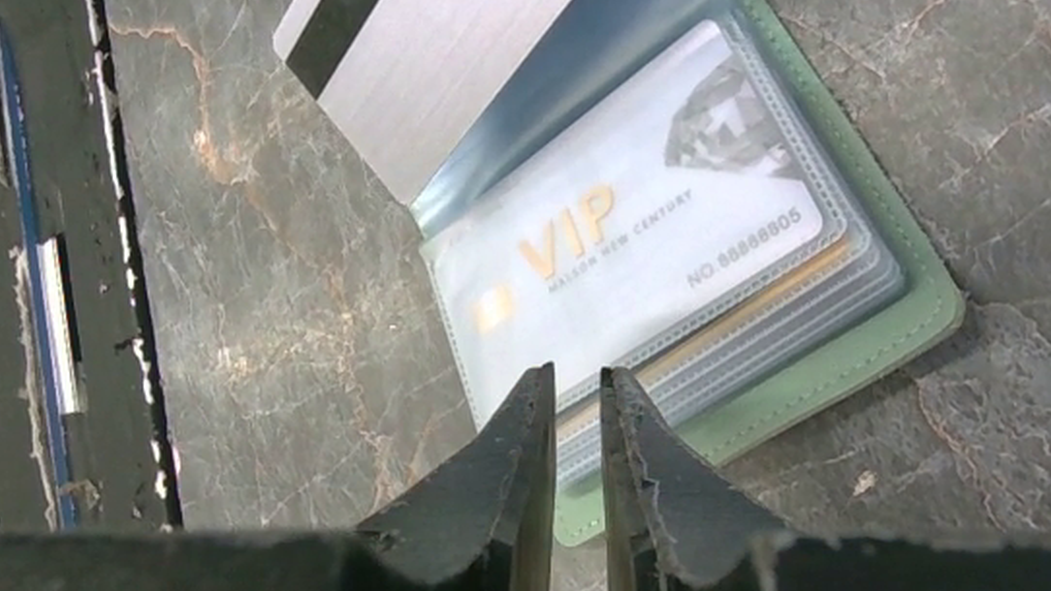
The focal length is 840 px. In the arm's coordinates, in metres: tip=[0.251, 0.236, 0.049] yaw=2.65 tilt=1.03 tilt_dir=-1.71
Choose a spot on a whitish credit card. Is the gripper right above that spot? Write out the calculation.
Whitish credit card: at (654, 210)
Spot straight below the gripper: (675, 373)
Gap right in the image ≈ 0.004 m
Gap up in the image ≈ 0.034 m
Image right, in the arm's axes = (cos(yaw), sin(yaw)) = (cos(2.65), sin(2.65)) = (-0.882, 0.472)
Image up, in the arm's axes = (-sin(yaw), cos(yaw)) = (-0.472, -0.882)
Move = gap right × image right + gap up × image up = 0.004 × (-0.882, 0.472) + 0.034 × (-0.472, -0.882) = (-0.020, -0.028) m
New position = tip + move = (0.251, 0.236) + (-0.020, -0.028) = (0.231, 0.208) m
Distance to move = √((-0.020)² + (-0.028)²) = 0.034 m
Lined up (within 0.02 m)? 0.034 ≥ 0.02, so no
